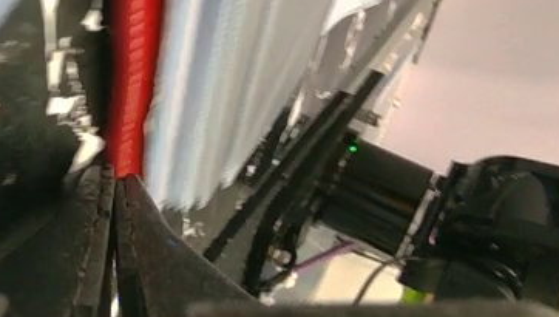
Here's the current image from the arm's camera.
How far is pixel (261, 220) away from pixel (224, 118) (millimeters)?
214
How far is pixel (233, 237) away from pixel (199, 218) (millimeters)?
77
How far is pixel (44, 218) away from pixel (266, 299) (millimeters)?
336
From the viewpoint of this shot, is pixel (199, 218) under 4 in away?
No
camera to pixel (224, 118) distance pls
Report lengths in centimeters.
16.0
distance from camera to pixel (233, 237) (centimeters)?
33.0
